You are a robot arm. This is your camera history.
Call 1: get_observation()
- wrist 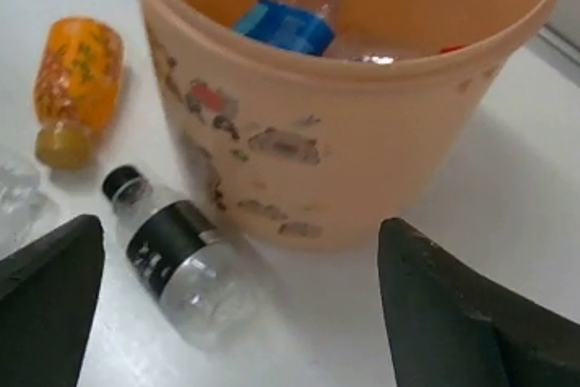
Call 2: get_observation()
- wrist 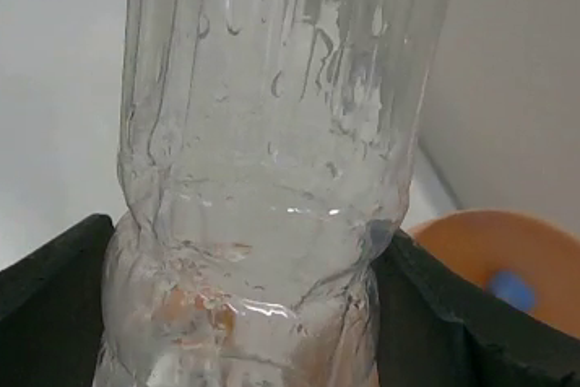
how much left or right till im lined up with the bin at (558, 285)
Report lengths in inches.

8.2in right

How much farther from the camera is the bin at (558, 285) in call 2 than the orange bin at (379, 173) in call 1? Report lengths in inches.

2.9in

